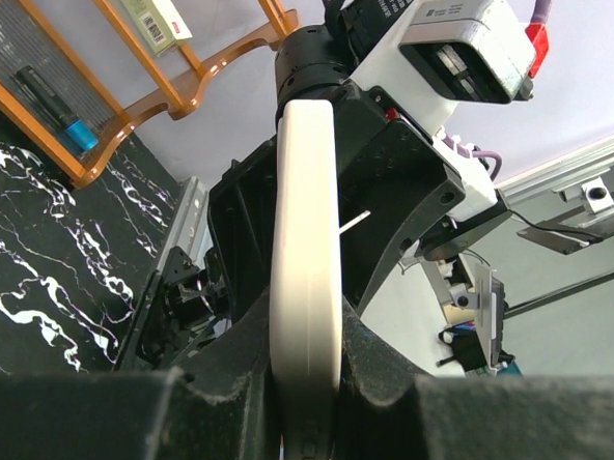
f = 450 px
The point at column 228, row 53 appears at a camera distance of 577 millimetres.
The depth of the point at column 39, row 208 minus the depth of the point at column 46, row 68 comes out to -77 millimetres.
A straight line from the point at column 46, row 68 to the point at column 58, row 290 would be 282 millimetres long.
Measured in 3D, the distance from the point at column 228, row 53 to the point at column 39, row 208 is 293 millimetres.
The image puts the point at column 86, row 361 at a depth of 440 millimetres.
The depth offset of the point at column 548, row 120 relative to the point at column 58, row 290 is 319 millimetres.
